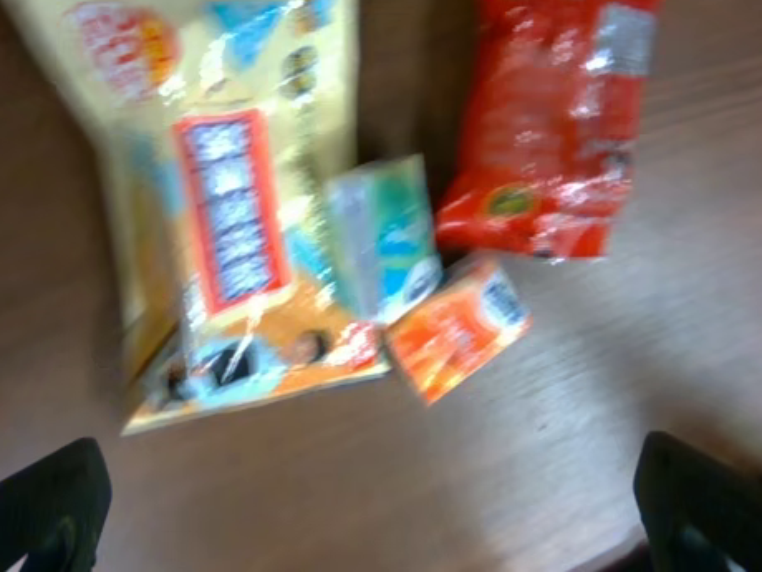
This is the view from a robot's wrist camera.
From the camera's perspective, does the hand sit right or left of the orange packet located at (471, 320)?
A: left B: right
A

I need the image direction: is the red snack packet located at (542, 188) up or down from the orange packet located at (471, 320) in this shot?
A: down B: up
B

For avoiding the red snack packet located at (542, 188), which lateral direction is correct for the gripper?
A: right B: left
B

